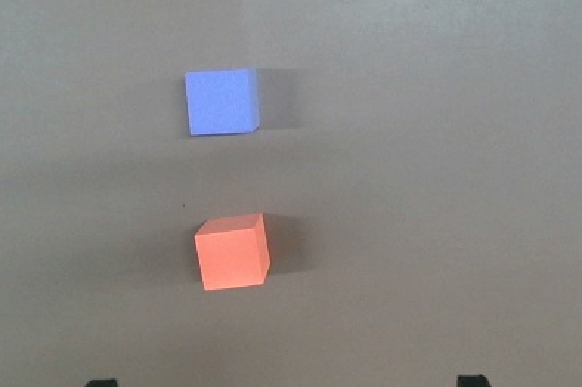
If the gripper's fingertips can go 0.7 metres, is the orange block @ (232,251) too far away to reach in a straight line?
A. No
B. Yes
A.
With a reach of 0.32 metres from the fingertips, would the gripper be able to touch the purple block @ (220,104) without moving the arm?
A. No
B. Yes
A.
